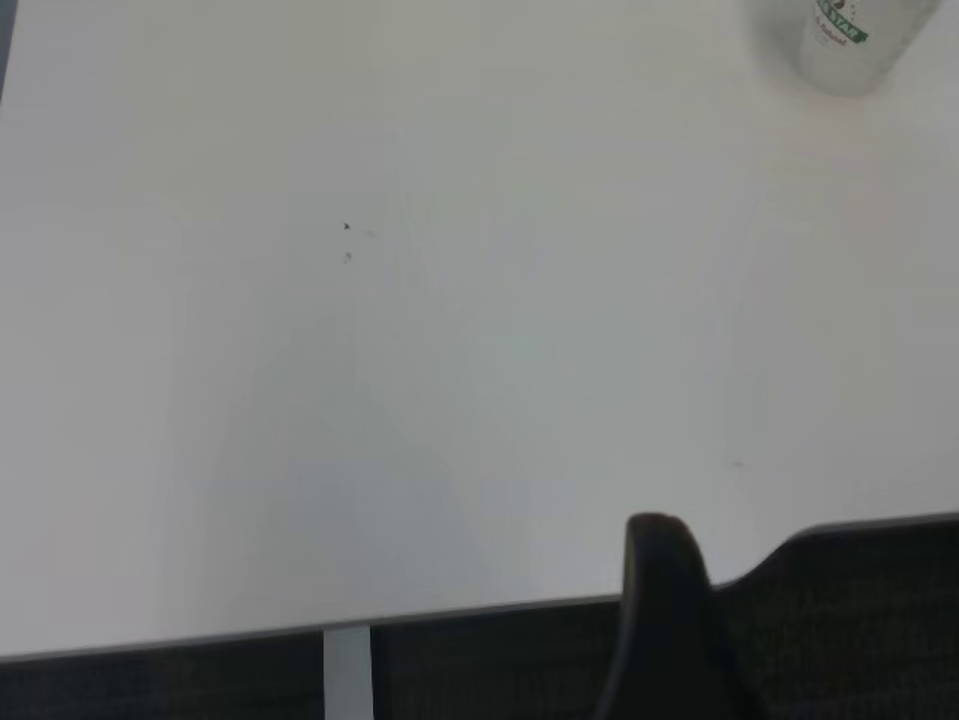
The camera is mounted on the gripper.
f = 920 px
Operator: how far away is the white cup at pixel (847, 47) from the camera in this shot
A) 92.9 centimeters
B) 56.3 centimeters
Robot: B)
